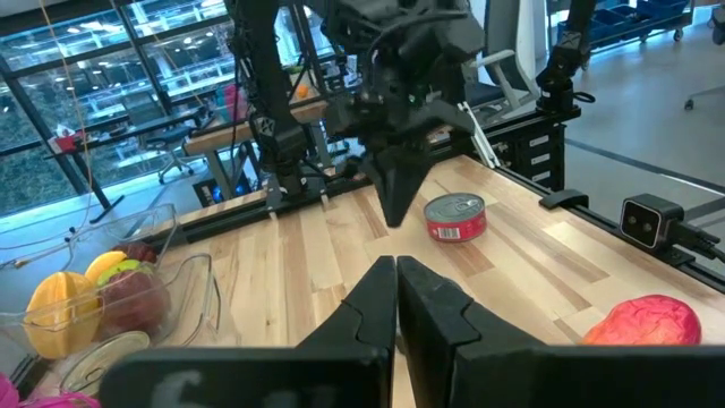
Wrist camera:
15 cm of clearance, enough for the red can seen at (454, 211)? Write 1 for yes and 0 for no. 1
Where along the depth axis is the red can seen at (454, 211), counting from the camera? About 0.506 m.
